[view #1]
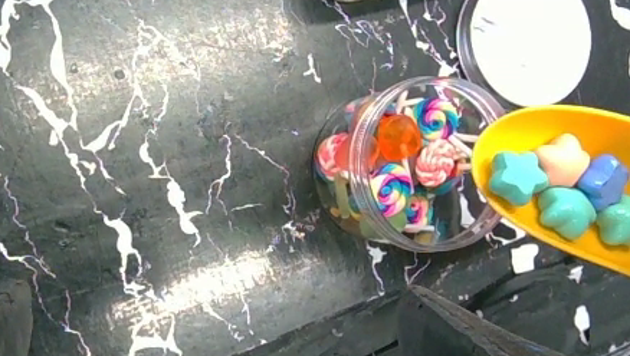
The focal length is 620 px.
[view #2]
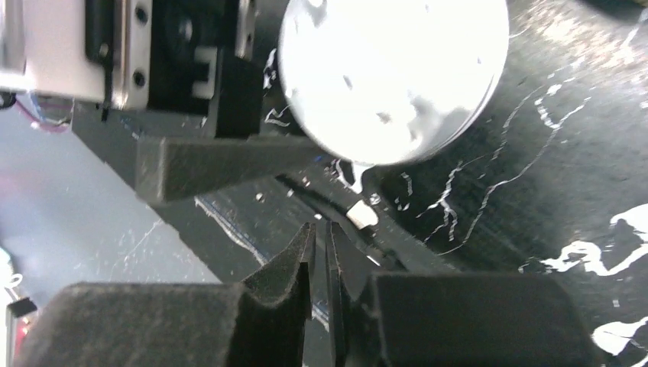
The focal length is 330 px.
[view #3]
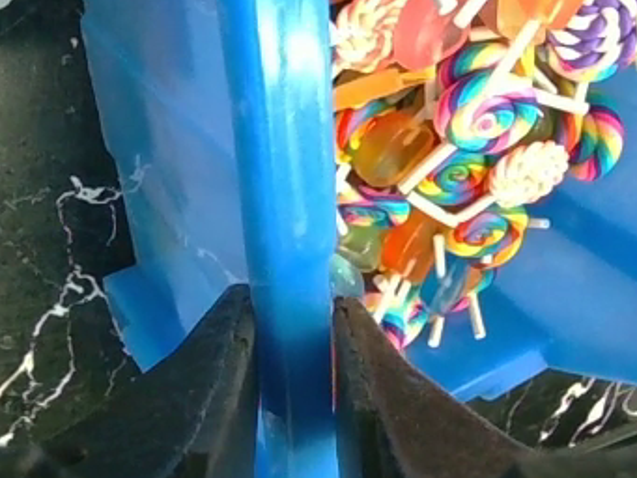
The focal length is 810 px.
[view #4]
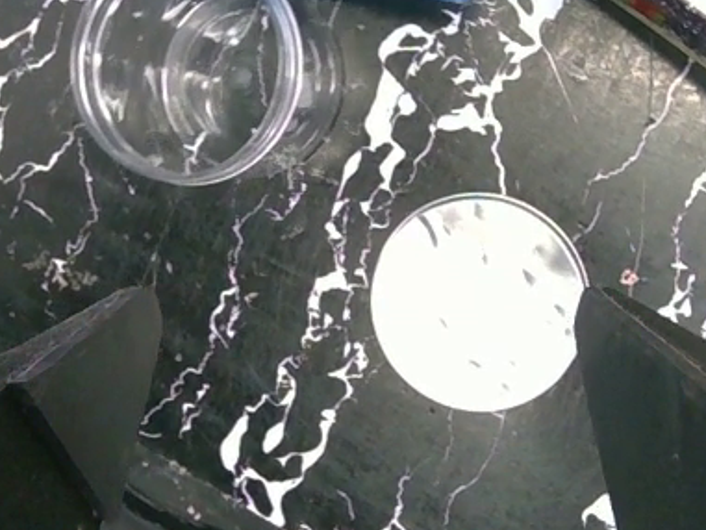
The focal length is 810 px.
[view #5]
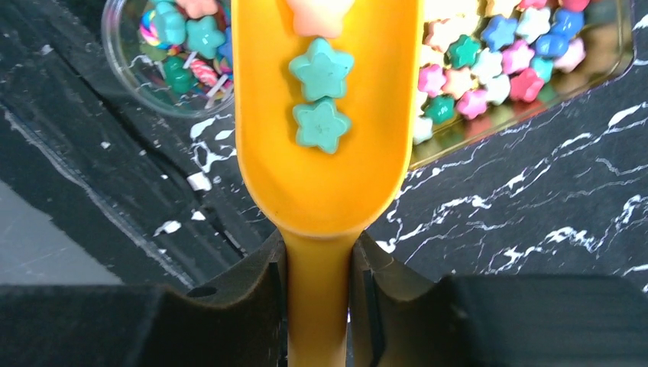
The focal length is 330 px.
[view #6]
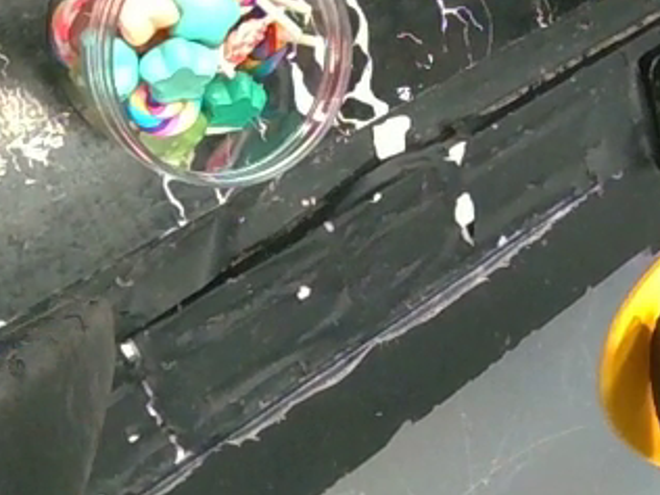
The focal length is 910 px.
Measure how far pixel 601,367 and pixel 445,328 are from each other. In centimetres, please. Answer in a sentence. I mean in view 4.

Pixel 445,328 lies at a distance from pixel 601,367 of about 17.9 cm.

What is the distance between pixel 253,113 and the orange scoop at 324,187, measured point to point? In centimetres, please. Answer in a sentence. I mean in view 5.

The real-world distance between pixel 253,113 and the orange scoop at 324,187 is approximately 3.6 cm.

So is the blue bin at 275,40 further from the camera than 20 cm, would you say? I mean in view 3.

no

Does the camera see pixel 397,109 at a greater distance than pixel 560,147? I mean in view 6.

no

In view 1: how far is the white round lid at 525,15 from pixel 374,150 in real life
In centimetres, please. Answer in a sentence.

The actual distance between pixel 374,150 and the white round lid at 525,15 is close to 13.8 cm.

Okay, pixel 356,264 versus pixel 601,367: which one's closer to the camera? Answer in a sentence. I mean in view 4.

Looking at pixel 356,264 and pixel 601,367, the camera sits closer to pixel 601,367.

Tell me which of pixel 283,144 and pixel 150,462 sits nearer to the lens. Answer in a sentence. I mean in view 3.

Of pixel 283,144 and pixel 150,462, the shallower in depth is pixel 150,462.

